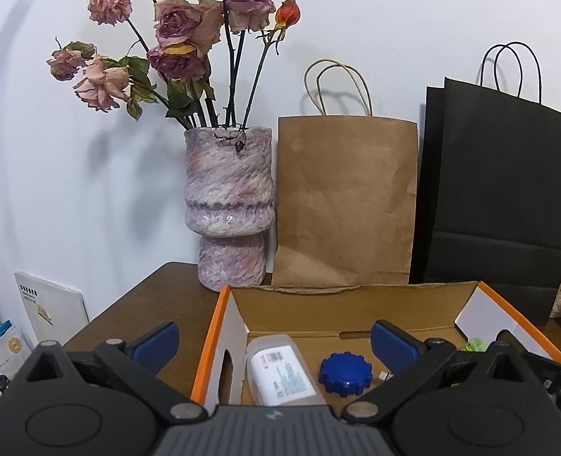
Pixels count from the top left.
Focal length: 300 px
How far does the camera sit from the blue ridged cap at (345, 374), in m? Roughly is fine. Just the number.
0.26
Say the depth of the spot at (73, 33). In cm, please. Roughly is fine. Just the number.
49
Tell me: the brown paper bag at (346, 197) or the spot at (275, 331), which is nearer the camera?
spot at (275, 331)
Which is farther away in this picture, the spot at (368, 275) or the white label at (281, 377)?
spot at (368, 275)
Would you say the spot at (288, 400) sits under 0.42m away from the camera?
Yes
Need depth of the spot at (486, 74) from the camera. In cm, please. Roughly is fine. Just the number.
36
